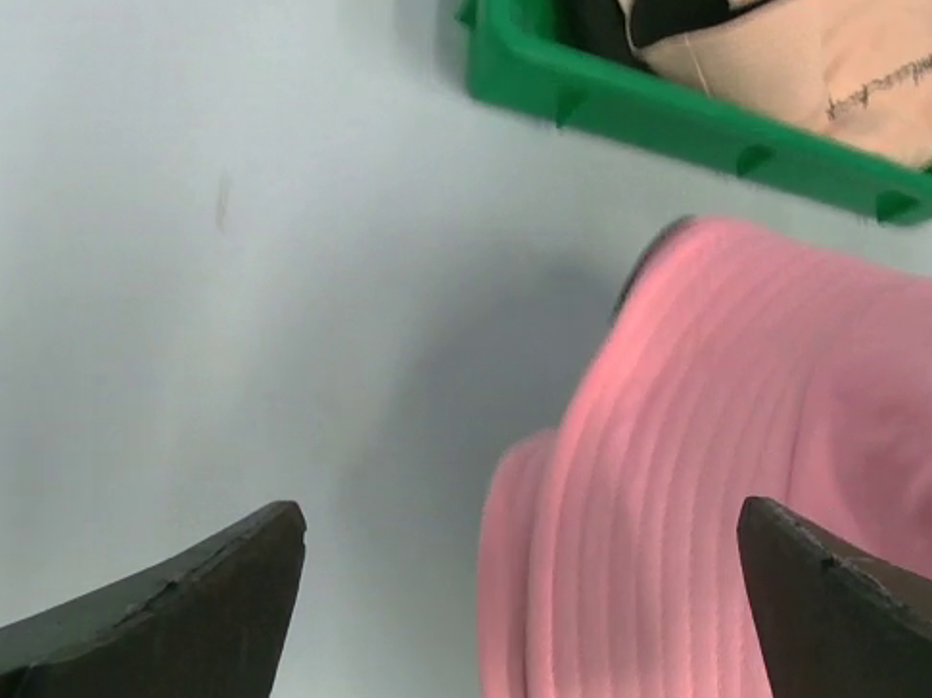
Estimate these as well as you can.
Q: Need the left-right offset of the pink brim at (675, 595) wrt the fingertips.
1) left by 41 mm 2) right by 41 mm
A: 2)
Q: does the green tray at (714, 137) fall within 780 mm of gripper tips
1) Yes 2) No
A: 1)
Q: Distance the end effector must still advance to draw even with the pink brim at (675, 595), in mm?
A: 6 mm
